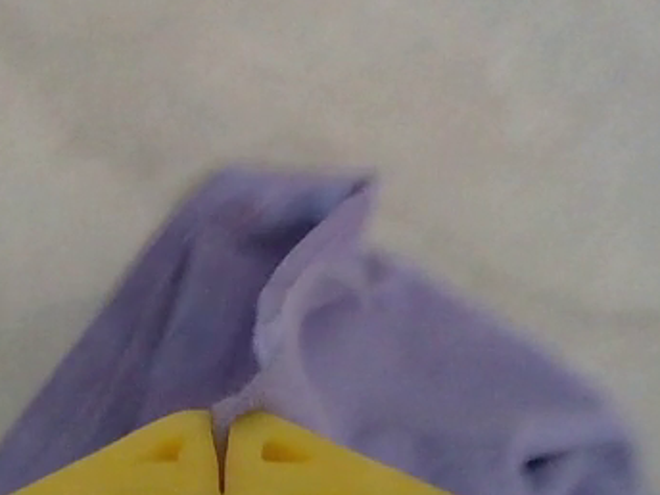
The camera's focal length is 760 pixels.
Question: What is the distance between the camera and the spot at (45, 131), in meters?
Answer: ~0.227 meters

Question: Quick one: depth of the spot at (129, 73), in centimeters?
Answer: ~24.1 centimeters

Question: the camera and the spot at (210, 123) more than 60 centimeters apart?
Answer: no

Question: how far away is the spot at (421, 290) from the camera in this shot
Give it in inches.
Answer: ~10.9 inches

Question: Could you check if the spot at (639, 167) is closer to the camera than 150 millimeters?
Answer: no

